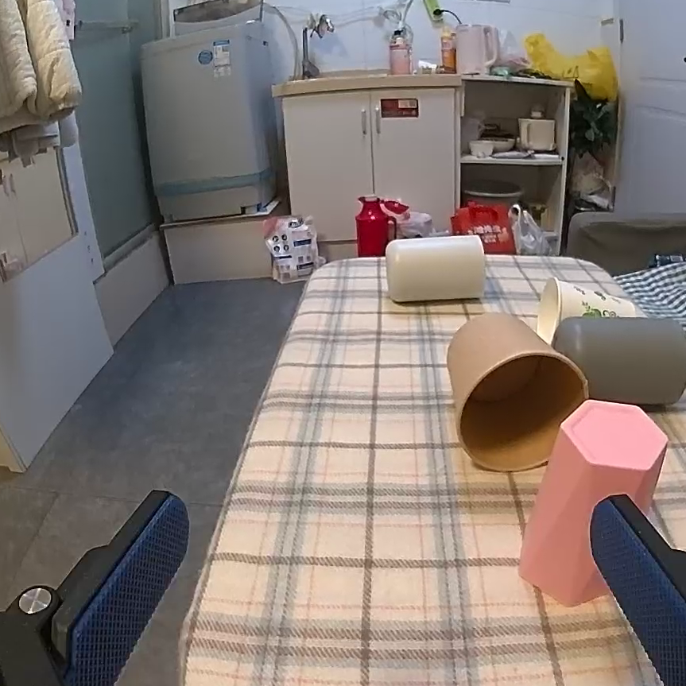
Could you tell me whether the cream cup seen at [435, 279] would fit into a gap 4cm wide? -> no
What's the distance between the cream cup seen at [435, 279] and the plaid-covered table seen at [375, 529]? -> about 30.5cm
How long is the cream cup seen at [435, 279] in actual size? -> about 10.7cm
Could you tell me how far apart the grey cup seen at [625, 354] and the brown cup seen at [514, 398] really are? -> about 9.4cm
